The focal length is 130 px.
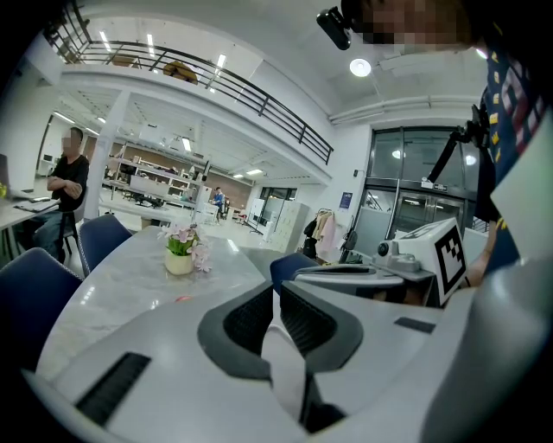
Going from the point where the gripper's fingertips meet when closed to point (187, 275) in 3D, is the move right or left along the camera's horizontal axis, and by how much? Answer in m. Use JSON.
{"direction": "left", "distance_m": 0.343}

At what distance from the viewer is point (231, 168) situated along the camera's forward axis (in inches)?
210.17

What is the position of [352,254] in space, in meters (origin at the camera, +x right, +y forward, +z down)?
(2.155, 3.314, 0.974)

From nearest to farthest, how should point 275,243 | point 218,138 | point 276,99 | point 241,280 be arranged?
point 241,280, point 276,99, point 218,138, point 275,243

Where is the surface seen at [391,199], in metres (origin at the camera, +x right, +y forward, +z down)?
(2.991, 2.697, -0.534)

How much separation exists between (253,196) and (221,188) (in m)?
1.479

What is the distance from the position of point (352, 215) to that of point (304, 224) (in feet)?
5.624

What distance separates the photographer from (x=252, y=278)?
575mm

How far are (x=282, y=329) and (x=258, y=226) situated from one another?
17.645 feet

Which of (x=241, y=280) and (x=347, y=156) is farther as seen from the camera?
(x=347, y=156)

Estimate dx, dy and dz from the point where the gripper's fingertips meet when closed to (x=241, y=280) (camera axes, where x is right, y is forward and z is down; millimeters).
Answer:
(-155, 419, 209)

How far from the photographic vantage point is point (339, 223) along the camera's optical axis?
10.215 ft

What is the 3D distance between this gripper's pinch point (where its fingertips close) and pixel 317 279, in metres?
0.031

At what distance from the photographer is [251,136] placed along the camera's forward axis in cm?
239.1

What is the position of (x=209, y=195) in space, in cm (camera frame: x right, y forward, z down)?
(-281.9, 522.5, -104.0)

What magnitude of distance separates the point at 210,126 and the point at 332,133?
3916mm

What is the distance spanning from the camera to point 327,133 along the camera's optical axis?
3818mm

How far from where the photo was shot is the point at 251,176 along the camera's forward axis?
5.487 meters

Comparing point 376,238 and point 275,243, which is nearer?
point 376,238

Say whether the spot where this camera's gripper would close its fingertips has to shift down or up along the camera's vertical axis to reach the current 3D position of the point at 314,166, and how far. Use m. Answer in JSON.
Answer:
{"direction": "up", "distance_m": 1.571}

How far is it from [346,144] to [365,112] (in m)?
1.169

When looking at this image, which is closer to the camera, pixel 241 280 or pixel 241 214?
pixel 241 280

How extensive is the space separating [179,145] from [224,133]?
1.822 meters

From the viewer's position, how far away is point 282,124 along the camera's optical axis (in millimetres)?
2902

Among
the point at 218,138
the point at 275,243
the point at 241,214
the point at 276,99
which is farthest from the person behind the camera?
the point at 241,214

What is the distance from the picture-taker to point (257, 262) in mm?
3020

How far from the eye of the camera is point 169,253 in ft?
1.315
